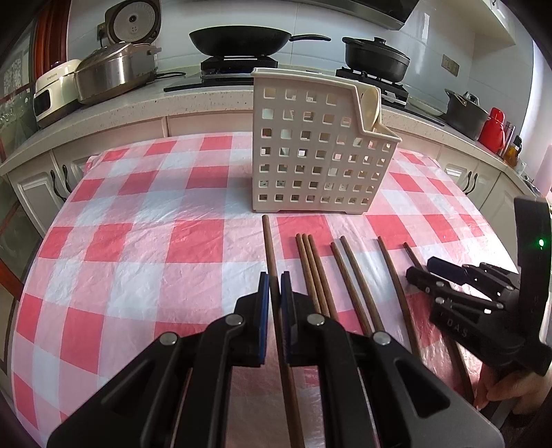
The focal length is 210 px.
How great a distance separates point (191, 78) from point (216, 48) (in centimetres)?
11.2

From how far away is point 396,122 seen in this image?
389 millimetres

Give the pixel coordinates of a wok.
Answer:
[242, 41]

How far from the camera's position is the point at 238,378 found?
0.120 metres

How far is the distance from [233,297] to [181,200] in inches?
5.69

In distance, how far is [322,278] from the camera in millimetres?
181

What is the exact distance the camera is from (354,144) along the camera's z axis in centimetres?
18.1

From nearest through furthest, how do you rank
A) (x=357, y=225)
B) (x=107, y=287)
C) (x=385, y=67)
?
1. (x=107, y=287)
2. (x=357, y=225)
3. (x=385, y=67)

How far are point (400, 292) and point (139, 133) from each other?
0.515 meters

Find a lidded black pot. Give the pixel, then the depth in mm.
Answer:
(376, 59), 447 mm

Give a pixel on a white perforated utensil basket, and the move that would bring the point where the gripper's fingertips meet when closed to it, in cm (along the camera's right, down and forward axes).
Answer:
(311, 165), offset (3.4, -9.3, 6.5)

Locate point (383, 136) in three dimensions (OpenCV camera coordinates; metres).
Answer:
(0.102, -0.084, 0.168)

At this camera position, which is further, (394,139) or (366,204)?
(366,204)

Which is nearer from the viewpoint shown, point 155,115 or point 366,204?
point 366,204

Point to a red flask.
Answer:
(493, 129)

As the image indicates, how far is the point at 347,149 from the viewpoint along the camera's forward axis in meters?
0.182

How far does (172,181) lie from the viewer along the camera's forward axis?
0.270 m

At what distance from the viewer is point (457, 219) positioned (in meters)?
0.274

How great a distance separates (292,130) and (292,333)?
15.6 centimetres

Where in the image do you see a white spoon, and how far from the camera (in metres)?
[371,107], 0.207 metres

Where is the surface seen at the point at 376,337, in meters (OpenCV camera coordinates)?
(0.036, 0.039, 0.062)

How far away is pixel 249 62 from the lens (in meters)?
0.455
